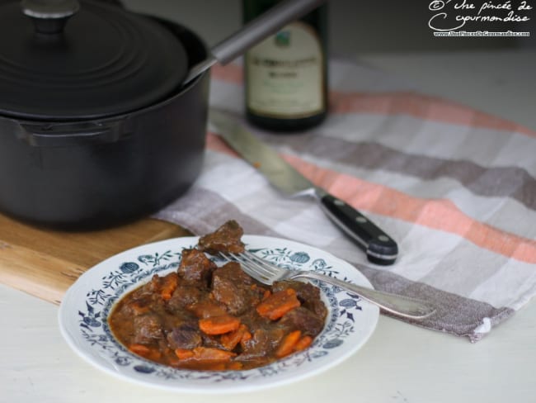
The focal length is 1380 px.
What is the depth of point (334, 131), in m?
1.44
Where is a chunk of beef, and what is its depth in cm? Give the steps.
Position in the image: (234, 289)
Endpoints: (218, 268), (250, 307)
Apparent size = sqrt((250 - 218)^2 + (307 - 268)^2) = 50 px
Physical size: about 3.8 cm
Distance = focal length * physical size / apparent size = 1380 * 3.8 / 50 = 104.9 cm
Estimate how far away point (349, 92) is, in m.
1.53
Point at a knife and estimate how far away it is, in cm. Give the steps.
Position in the image: (304, 186)
Endpoints: (210, 116), (395, 258)
Apparent size = sqrt((395 - 210)^2 + (258 - 116)^2) = 233 px
Physical size: about 21.4 cm
Distance = focal length * physical size / apparent size = 1380 * 21.4 / 233 = 126.7 cm
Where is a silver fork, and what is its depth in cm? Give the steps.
Position in the image: (364, 292)
Endpoints: (222, 254), (433, 312)
Apparent size = sqrt((433 - 222)^2 + (312 - 254)^2) = 219 px
Physical size: about 16.6 cm
Distance = focal length * physical size / apparent size = 1380 * 16.6 / 219 = 104.6 cm
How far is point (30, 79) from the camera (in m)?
1.12
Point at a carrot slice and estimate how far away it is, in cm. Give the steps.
Position in the image: (278, 304)
Endpoints: (258, 313), (295, 296)
Apparent size = sqrt((295 - 258)^2 + (313 - 296)^2) = 41 px
Physical size: about 3.0 cm
Distance = focal length * physical size / apparent size = 1380 * 3.0 / 41 = 101.0 cm
